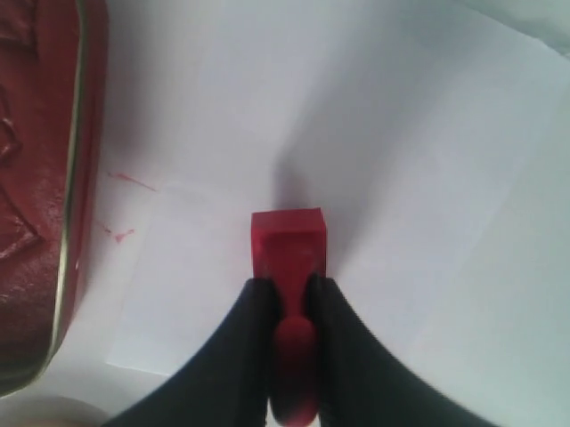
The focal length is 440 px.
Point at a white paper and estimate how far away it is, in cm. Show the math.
Pixel: (393, 115)
Edges: (178, 159), (483, 229)
Span in pixels = sqrt((483 - 178)^2 + (229 - 159)^2) = 313 px
Physical span ≈ 10.3 cm
Distance = focal length * physical span / span in pixels = 440 * 10.3 / 313 = 14.5 cm
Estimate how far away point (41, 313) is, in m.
0.136
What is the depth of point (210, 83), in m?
0.127
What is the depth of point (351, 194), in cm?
14.1
